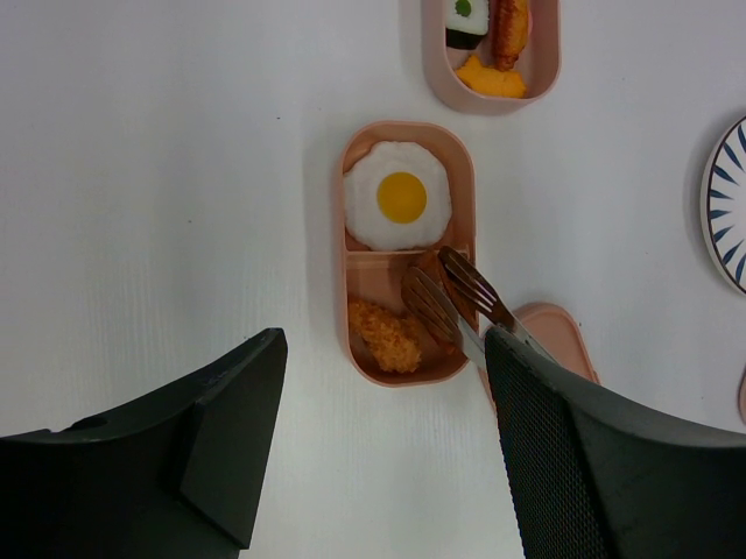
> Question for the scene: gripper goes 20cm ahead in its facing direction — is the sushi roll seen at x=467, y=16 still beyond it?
yes
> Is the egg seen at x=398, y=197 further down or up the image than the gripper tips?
up
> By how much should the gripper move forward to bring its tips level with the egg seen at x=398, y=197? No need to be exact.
about 8in
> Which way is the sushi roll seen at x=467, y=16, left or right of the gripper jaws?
right
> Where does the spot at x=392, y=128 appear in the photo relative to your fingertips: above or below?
above
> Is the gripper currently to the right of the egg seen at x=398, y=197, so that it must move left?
no
